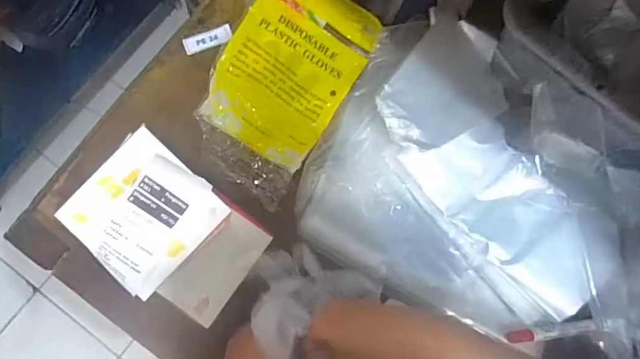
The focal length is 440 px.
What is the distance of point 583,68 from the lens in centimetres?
49.1

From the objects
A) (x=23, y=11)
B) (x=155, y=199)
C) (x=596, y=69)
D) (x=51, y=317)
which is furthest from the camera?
(x=51, y=317)

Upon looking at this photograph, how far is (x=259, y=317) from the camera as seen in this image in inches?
15.98

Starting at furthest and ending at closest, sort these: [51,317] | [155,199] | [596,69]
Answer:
1. [51,317]
2. [596,69]
3. [155,199]

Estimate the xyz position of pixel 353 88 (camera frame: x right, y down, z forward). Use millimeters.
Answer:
(36, -106, 528)

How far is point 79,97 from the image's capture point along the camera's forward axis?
109.6cm

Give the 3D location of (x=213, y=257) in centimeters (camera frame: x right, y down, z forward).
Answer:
(-10.4, 7.6, 41.4)

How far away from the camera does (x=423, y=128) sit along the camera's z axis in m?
0.501

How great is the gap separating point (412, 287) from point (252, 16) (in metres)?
0.360

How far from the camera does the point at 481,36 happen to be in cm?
54.6

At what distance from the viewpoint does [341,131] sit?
1.714 feet

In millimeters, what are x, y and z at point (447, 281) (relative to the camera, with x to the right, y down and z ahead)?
(144, 120, 530)

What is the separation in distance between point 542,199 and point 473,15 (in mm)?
243

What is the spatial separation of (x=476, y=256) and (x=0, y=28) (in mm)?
1210

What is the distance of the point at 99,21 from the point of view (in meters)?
1.313

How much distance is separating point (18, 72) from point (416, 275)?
112.7 centimetres

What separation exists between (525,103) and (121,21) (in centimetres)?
126.0

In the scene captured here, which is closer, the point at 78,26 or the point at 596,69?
the point at 596,69

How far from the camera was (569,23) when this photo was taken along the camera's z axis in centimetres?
47.7

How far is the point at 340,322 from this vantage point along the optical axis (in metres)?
0.352

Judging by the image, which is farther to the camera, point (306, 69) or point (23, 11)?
point (23, 11)

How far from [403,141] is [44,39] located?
3.438 ft

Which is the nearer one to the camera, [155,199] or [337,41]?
[155,199]
